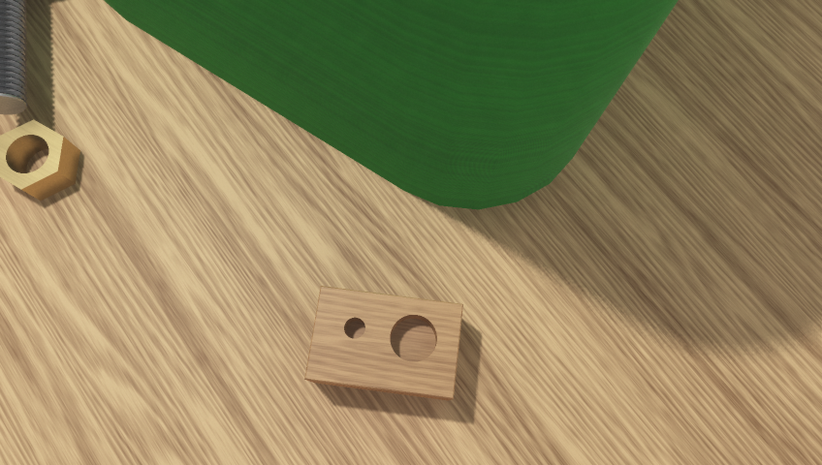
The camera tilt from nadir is 17 degrees.
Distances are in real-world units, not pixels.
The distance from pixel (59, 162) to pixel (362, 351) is 7.0in.
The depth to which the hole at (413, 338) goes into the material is 0.4in.
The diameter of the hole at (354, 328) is 0.4in.
